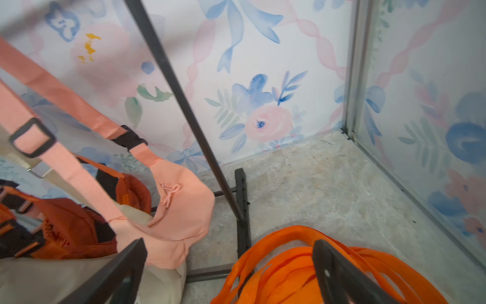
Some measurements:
Before approaching the peach strap at pixel 69,100, the arm must first move 0.235 m left and 0.041 m up.
Before approaching the orange bag at pixel 284,282, the arm must first move 0.085 m right and 0.215 m down.
Moving straight along its axis, the tool tip reaches the level of the orange bag at pixel 284,282 after 0.099 m.
The gripper's remaining advance to be level with the peach strap at pixel 69,100 is 0.185 m.
